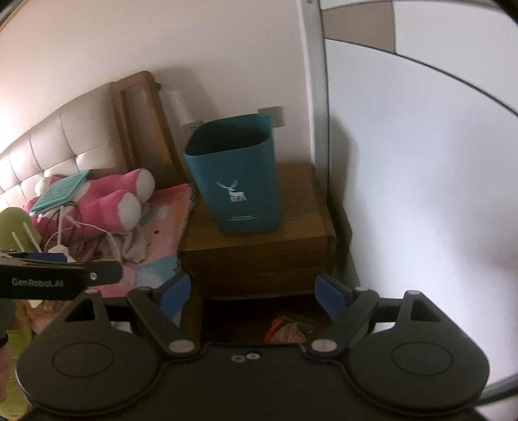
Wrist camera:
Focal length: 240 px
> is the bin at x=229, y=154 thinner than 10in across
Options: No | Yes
Yes
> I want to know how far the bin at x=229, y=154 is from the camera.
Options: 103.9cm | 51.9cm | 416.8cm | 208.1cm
51.9cm
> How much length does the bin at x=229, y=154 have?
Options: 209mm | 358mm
358mm
